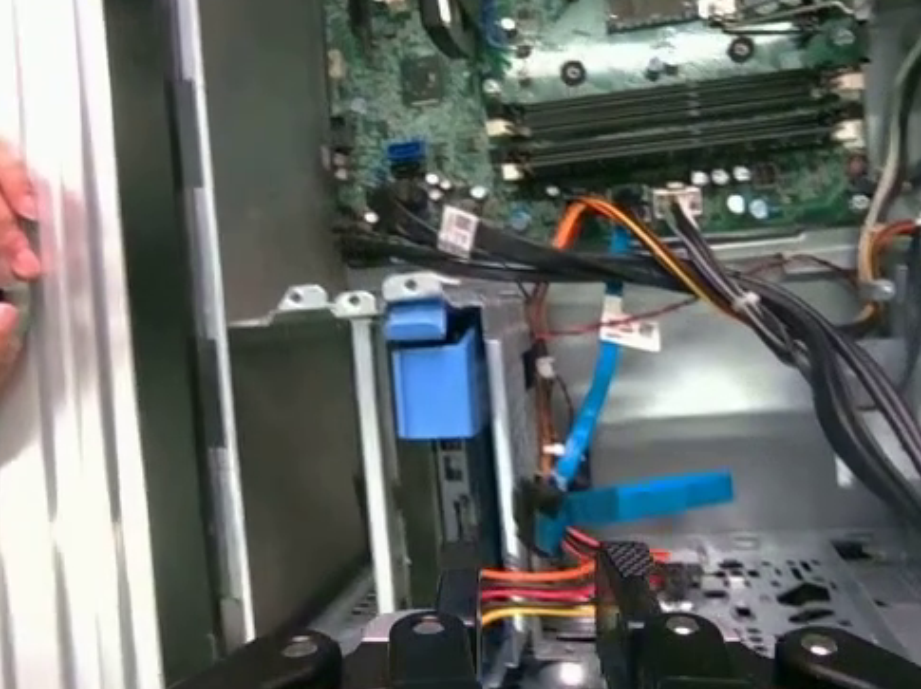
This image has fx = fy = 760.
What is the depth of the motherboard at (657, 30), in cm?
35.2
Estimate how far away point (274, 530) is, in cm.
27.5
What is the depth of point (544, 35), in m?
0.353
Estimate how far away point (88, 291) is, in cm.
42.3
